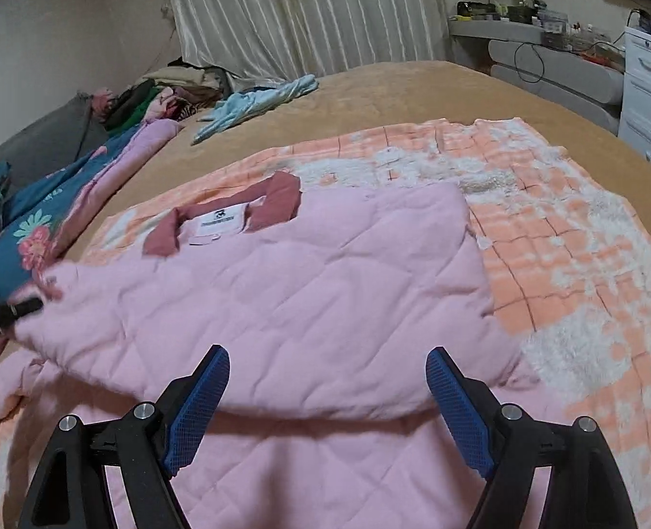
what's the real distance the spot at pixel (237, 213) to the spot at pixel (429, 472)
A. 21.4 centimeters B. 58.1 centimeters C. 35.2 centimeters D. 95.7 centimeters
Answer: C.
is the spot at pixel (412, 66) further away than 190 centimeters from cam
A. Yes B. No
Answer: B.
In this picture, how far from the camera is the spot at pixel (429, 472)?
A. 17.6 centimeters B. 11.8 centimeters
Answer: B.
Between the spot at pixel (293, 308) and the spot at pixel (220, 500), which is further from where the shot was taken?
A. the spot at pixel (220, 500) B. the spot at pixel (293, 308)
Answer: B.
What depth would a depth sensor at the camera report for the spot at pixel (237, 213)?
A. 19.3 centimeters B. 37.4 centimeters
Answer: B.
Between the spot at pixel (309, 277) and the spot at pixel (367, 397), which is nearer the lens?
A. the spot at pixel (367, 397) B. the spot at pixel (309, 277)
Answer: A.
